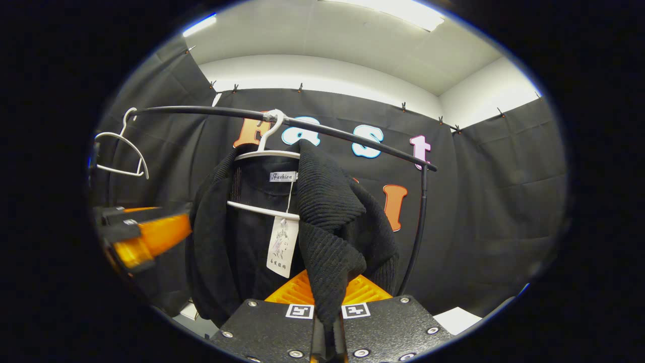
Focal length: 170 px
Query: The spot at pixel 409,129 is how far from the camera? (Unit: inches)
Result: 40.3 inches.
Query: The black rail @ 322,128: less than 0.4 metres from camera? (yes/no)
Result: Yes.
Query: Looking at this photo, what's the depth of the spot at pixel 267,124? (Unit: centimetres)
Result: 94.3 centimetres.
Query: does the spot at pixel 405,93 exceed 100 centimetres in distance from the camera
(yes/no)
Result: Yes.
